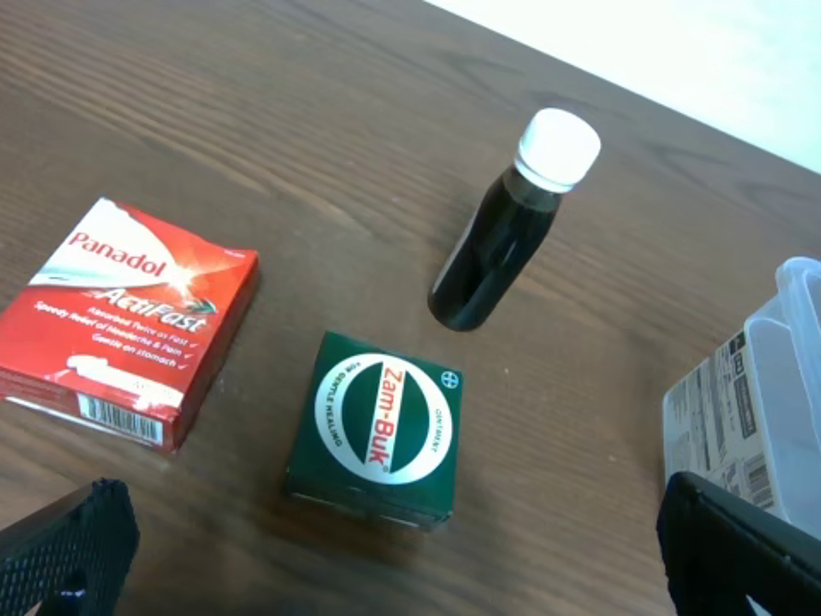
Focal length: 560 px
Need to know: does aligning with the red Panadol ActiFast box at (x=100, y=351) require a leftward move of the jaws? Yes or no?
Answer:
Yes
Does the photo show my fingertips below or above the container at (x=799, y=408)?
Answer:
Below
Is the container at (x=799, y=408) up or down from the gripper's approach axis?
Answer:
Down
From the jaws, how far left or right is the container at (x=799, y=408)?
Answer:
Right by 15.8cm
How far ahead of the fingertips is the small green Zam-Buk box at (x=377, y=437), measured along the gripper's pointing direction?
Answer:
9.7cm
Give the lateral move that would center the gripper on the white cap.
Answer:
Right by 7.0cm
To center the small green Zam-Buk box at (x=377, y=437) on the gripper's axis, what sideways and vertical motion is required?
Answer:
Left by 0.1cm, down by 6.4cm
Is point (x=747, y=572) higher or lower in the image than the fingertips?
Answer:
Lower
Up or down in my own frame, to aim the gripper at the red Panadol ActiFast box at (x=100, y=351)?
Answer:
Down
